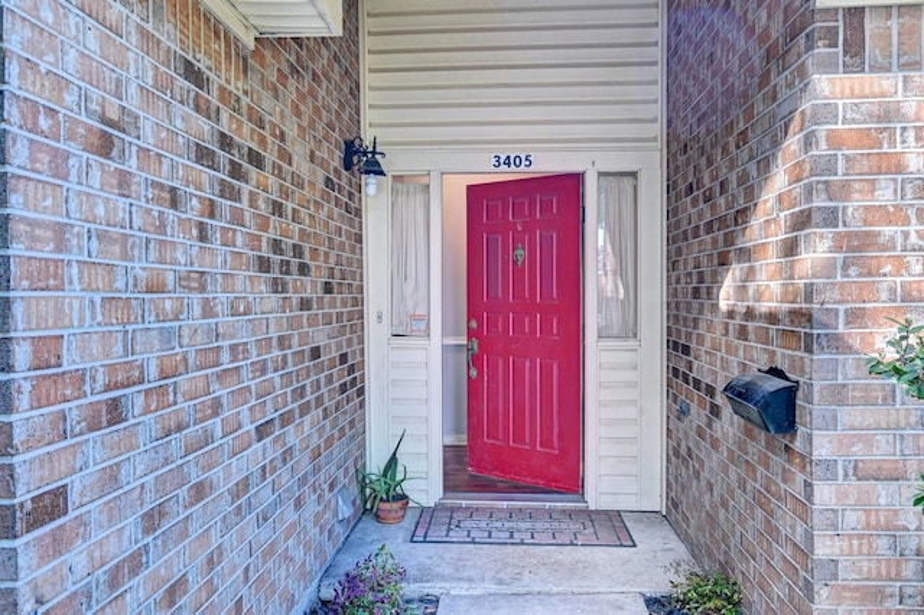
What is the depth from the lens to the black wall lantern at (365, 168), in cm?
313.1
